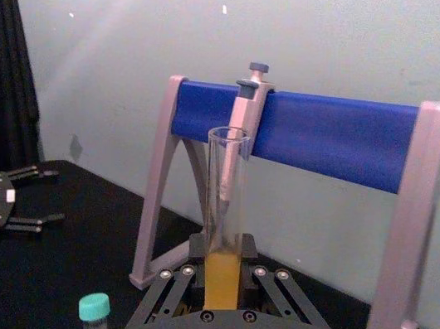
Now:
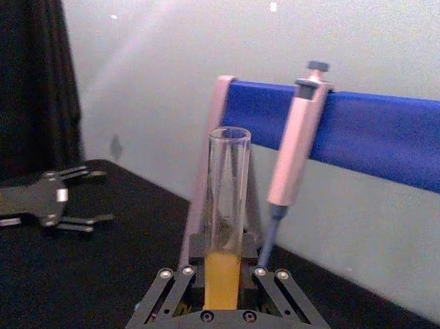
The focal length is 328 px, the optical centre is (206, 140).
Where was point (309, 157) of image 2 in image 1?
[251, 153]
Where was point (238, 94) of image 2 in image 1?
[189, 93]
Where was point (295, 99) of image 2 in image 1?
[237, 99]
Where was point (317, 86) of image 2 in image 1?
[257, 86]
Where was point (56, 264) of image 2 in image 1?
[6, 267]
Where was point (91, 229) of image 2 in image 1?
[41, 229]
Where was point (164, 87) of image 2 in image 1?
[123, 86]
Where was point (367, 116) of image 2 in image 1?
[302, 114]
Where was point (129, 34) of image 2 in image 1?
[87, 32]
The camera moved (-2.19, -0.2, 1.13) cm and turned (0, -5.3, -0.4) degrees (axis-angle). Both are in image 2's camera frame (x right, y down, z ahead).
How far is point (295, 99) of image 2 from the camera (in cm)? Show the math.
Same point in image 1: (237, 99)
Lens distortion: small
With the camera's turn undone = (237, 99) rotated by (0, 5.3, 0.4) degrees = (268, 99)
Disparity in x = 268 - 295 = -27 px
Pixels from centre = 268 - 206 = 62 px
Depth = (focal length · move right - pixels from centre · move ahead) / disparity = (328 · (-2.19) - 62 · 1.13) / (-27) = (-718.32 - 70.06) / (-27) = -788.38 / (-27) = 29.2 cm
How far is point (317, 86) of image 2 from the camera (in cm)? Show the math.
Same point in image 1: (257, 86)
Lens distortion: small
With the camera's turn undone = (257, 86) rotated by (0, 5.3, 0.4) degrees = (289, 85)
Disparity in x = 289 - 317 = -28 px
Pixels from centre = 289 - 206 = 83 px
Depth = (focal length · move right - pixels from centre · move ahead) / disparity = (328 · (-2.19) - 83 · 1.13) / (-28) = (-718.32 - 93.79) / (-28) = -812.11 / (-28) = 29.0 cm
